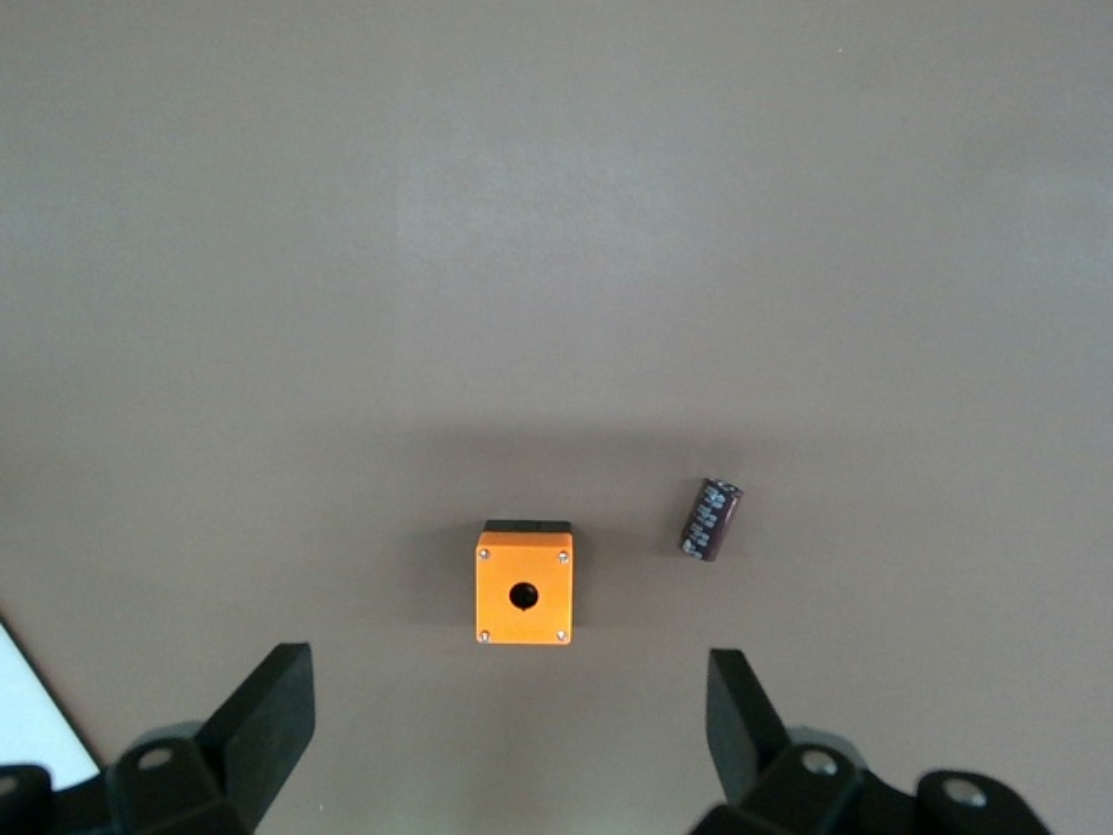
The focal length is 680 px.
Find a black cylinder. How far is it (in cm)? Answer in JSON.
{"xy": [710, 517], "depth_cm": 52.8}
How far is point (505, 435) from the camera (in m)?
0.543
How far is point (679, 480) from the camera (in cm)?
54.9
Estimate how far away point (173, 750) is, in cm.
11.1
